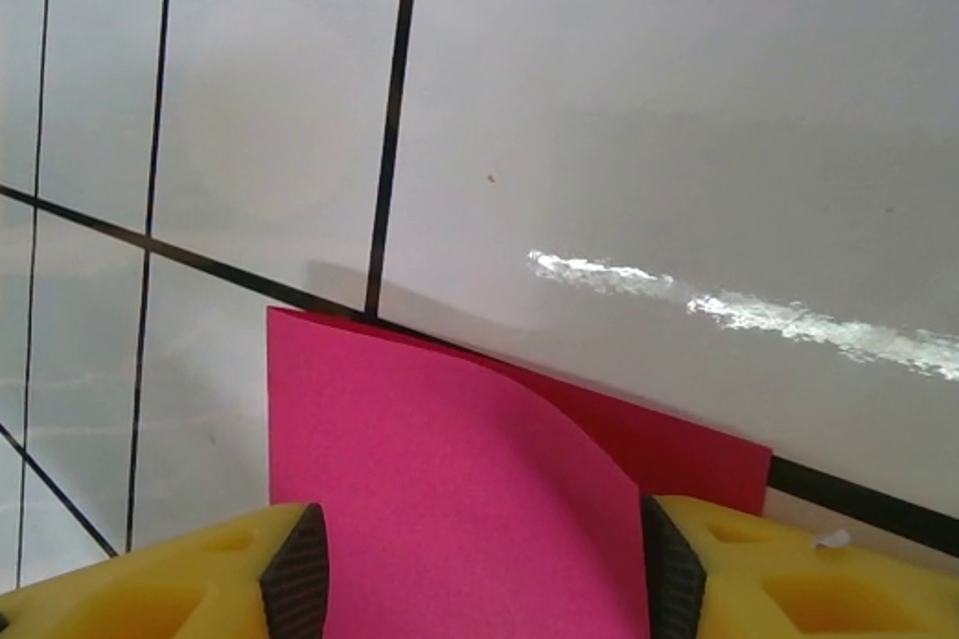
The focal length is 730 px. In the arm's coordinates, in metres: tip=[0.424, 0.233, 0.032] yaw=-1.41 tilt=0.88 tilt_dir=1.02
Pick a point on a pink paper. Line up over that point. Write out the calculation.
Pink paper: at (488, 577)
Where the gripper would land: (550, 515)
Error right in the image ≈ -0.014 m
Error up in the image ≈ -0.012 m
Image right, in the arm's axes = (cos(yaw), sin(yaw)) = (cos(-1.41), sin(-1.41)) = (0.160, -0.987)
Image up, in the arm's axes = (-sin(yaw), cos(yaw)) = (0.987, 0.160)
Move = error right × image right + error up × image up = -0.014 × (0.160, -0.987) + (-0.012) × (0.987, 0.160) = (-0.014, 0.012) m
New position = tip + move = (0.424, 0.233) + (-0.014, 0.012) = (0.410, 0.245) m
Length of the move = √((-0.014)² + 0.012²) = 0.018 m
Lined up already (within 0.02 m)? 0.018 < 0.02, so yes
